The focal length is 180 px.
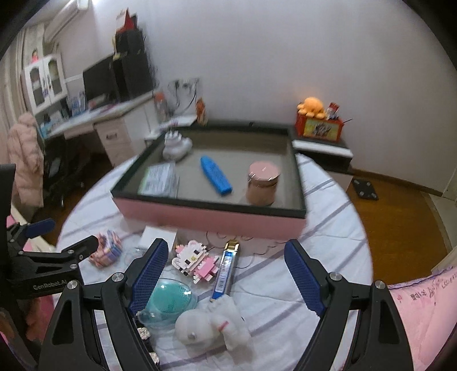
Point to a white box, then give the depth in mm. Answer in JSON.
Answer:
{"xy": [155, 233], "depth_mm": 219}

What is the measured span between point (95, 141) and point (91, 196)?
7.143 ft

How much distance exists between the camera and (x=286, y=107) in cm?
116.4

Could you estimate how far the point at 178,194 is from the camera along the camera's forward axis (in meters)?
0.288

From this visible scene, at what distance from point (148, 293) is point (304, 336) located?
0.541 feet

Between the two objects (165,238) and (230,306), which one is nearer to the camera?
(230,306)

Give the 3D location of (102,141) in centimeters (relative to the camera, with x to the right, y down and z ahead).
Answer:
(-90.3, -39.5, 101.9)

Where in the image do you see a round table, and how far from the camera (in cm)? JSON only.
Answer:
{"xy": [323, 228], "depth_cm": 22.3}

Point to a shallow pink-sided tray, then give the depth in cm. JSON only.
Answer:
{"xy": [211, 220], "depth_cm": 21.8}

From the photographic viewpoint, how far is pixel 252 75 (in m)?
1.045

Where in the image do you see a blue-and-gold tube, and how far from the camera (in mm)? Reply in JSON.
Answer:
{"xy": [226, 269], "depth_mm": 181}

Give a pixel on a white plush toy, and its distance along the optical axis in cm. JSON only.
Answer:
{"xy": [211, 325], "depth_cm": 11.8}

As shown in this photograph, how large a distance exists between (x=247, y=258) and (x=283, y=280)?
53mm

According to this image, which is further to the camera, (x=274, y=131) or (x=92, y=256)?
(x=274, y=131)

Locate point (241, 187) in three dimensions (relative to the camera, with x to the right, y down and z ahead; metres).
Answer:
(0.027, -0.014, 0.294)

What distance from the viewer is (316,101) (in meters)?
0.914

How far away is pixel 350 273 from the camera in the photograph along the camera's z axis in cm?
16.8

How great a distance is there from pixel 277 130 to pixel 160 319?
38.1 centimetres

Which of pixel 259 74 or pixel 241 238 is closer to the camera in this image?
pixel 241 238

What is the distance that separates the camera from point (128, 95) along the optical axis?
95.7cm

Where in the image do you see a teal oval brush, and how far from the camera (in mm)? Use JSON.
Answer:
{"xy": [168, 298], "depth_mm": 152}

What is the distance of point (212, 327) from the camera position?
117mm

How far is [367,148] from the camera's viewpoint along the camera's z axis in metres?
1.168
